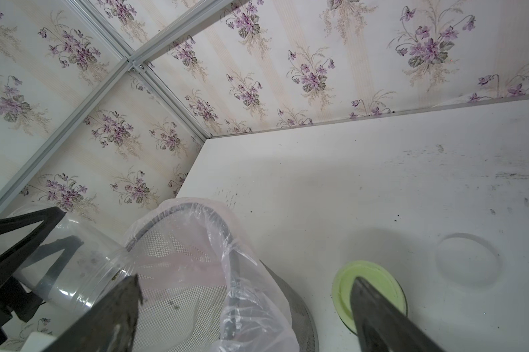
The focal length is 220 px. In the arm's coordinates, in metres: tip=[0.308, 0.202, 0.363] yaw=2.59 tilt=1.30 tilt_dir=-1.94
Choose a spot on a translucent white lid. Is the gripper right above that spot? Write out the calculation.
Translucent white lid: at (467, 260)
Spot straight below the gripper: below the picture
Offset right in the picture ≈ 0.151 m
Offset up in the picture ≈ 0.107 m
Picture right, in the arm's axes = (cos(yaw), sin(yaw)) = (cos(2.59), sin(2.59)) = (-0.852, 0.524)
Picture up, in the arm's axes = (-sin(yaw), cos(yaw)) = (-0.524, -0.852)
Move = offset right × picture right + offset up × picture up = 0.151 × (-0.852, 0.524) + 0.107 × (-0.524, -0.852) = (-0.185, -0.012) m
New position = tip + move = (0.308, 0.202) + (-0.185, -0.012) = (0.123, 0.190) m
Distance to move = √((-0.185)² + (-0.012)²) = 0.185 m
Lined up (within 0.02 m)? 0.185 ≥ 0.02, so no
